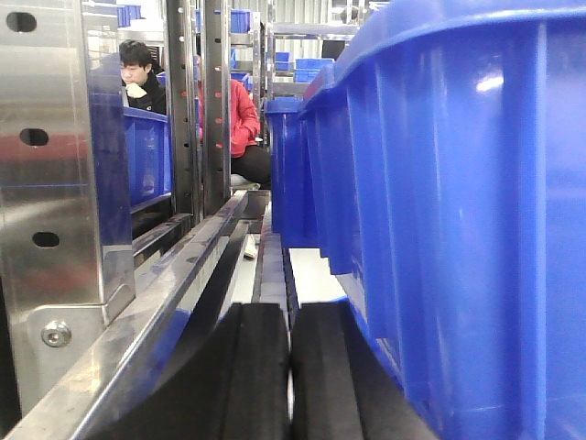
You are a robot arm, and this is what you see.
### Estimate the distance between the camera and the point at 543,229. Give it in centimetres.
14.7cm

### How much is the distance from the point at 531,129 to the point at 561,160? Give it in centimetres.
1.7cm

### How far back from the lens is the point at 397,324? Give it in centimetres.
19.8cm

